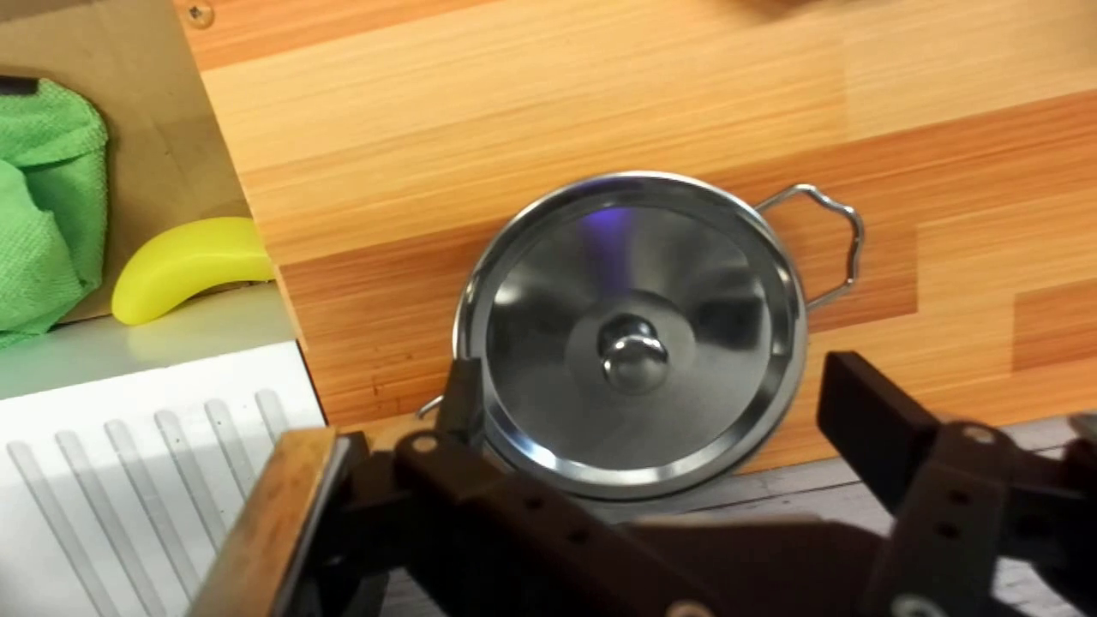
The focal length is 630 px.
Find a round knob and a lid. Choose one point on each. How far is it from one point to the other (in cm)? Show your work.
Round knob: pixel (634, 352), depth ~ 18.3 cm
Lid: pixel (634, 315), depth ~ 18.5 cm
Offset across the image ~ 1.1 cm
Depth offset = 18.5 - 18.3 = 0.2 cm
Distance = sqrt(offset across the image**2 + depth offset**2) = sqrt(1.1**2 + 0.2**2) = 1.1 cm
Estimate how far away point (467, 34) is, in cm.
17.9
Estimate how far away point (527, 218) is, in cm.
17.5
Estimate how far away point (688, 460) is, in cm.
19.6
